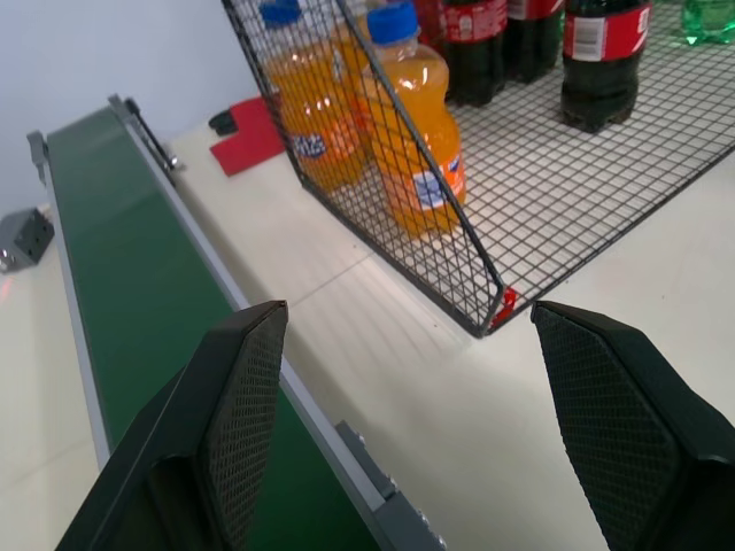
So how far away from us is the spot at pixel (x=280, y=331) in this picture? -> ~10.4cm
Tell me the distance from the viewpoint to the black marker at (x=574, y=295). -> Not in the image
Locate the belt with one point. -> (x=126, y=299)
